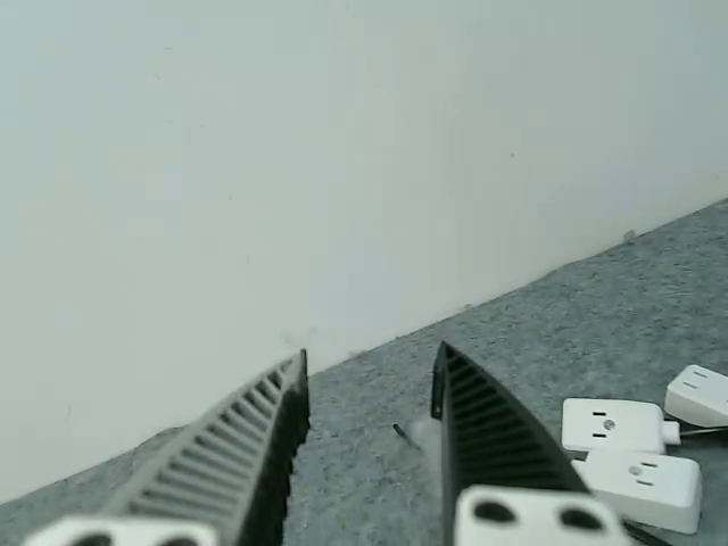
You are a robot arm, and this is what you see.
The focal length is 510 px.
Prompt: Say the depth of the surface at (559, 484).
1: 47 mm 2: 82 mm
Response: 2

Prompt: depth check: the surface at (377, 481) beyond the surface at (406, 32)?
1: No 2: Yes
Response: 1

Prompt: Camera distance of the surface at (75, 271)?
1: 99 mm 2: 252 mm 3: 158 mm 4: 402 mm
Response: 4

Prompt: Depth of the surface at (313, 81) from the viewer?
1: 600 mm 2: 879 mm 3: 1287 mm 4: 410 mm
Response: 4

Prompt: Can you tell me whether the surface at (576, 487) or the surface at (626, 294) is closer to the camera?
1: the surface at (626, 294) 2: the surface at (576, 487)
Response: 2

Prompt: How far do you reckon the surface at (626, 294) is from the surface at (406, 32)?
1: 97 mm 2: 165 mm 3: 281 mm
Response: 3

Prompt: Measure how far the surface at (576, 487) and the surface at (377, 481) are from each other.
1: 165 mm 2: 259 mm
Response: 2

